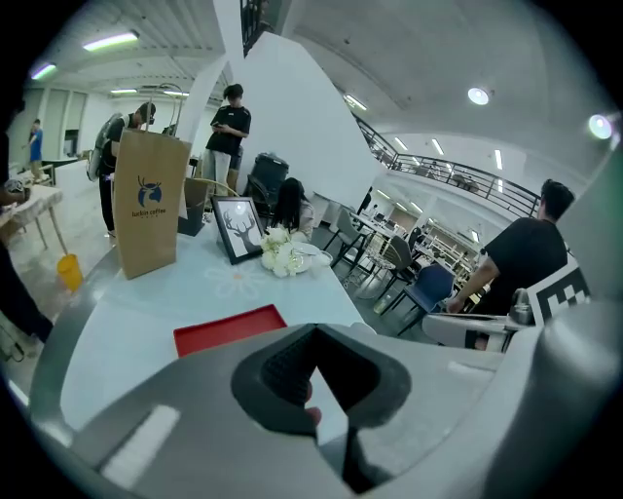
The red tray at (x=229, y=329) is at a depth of 0.23 metres.
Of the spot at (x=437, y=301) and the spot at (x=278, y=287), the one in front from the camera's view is the spot at (x=278, y=287).
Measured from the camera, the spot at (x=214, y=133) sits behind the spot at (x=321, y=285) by 0.87 metres.
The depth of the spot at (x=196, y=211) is 0.36 metres.
